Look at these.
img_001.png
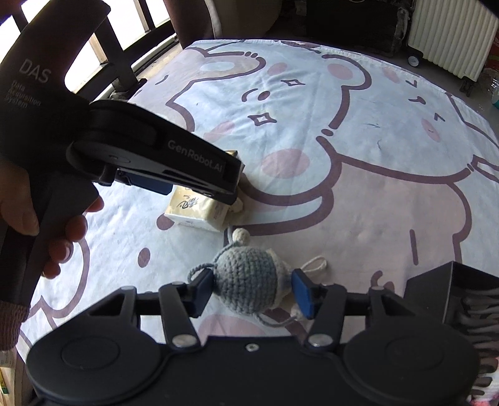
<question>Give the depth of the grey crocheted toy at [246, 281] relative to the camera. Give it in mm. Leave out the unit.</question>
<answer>124</answer>
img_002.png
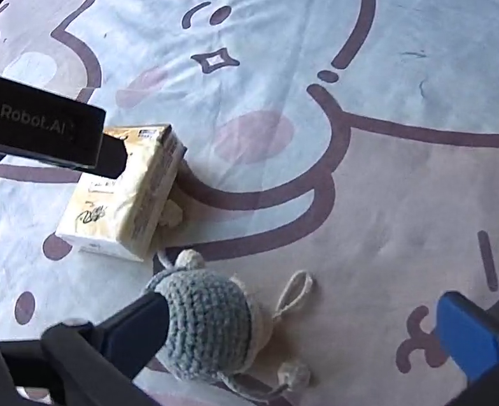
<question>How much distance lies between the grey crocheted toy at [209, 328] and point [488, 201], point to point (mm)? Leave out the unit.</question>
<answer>179</answer>
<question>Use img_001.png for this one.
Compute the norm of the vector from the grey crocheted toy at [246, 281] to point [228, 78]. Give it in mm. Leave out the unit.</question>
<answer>340</answer>
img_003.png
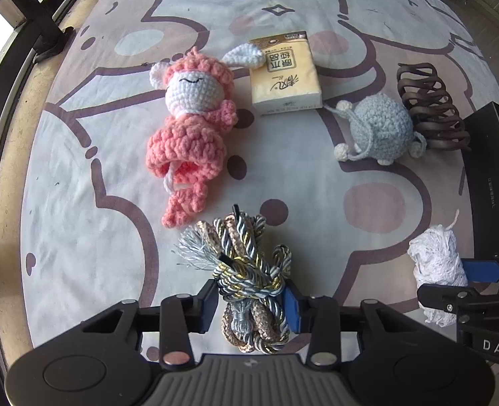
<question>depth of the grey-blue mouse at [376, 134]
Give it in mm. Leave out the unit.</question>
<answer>156</answer>
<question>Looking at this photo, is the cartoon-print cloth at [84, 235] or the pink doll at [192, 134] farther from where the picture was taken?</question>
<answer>cartoon-print cloth</answer>
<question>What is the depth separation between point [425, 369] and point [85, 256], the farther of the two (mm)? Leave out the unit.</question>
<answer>143</answer>
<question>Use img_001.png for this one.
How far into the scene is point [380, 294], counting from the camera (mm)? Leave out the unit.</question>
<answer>78</answer>
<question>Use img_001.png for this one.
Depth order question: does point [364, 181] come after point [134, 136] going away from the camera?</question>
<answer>yes</answer>
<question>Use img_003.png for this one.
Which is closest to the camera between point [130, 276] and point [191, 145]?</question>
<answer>point [191, 145]</answer>
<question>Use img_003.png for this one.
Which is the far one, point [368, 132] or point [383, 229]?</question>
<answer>point [383, 229]</answer>
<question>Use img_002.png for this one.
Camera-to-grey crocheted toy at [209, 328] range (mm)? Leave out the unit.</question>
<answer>192</answer>
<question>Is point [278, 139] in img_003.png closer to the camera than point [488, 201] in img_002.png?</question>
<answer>yes</answer>
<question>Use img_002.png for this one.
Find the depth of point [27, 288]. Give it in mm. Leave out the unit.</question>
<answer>265</answer>
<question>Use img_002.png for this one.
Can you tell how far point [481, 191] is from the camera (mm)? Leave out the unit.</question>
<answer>261</answer>
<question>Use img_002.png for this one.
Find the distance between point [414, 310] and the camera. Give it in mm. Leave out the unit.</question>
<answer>233</answer>
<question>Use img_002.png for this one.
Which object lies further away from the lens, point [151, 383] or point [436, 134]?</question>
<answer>point [436, 134]</answer>
